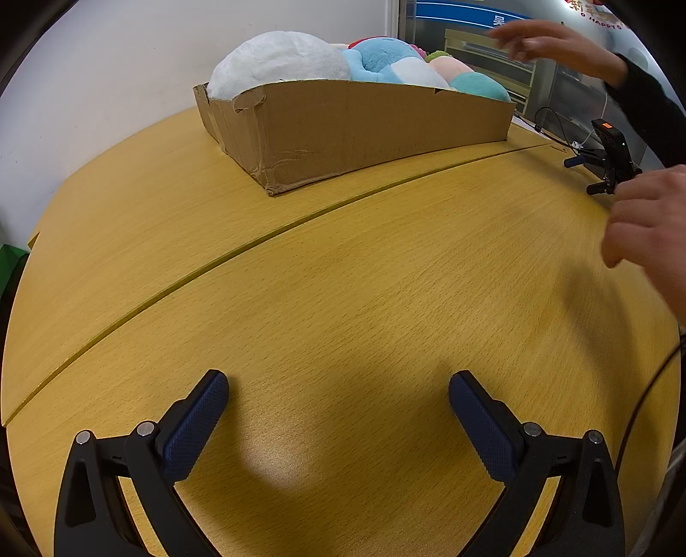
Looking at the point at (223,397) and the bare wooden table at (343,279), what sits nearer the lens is the point at (223,397).
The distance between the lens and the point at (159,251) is 16.5 cm.
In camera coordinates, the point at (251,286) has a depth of 14.8 cm.
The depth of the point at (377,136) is 19.8 cm.
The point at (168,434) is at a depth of 6.3 cm.
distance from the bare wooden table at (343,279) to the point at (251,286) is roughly 5.4 cm
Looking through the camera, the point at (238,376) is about 11.7 cm away.
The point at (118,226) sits 19.0 cm from the camera.
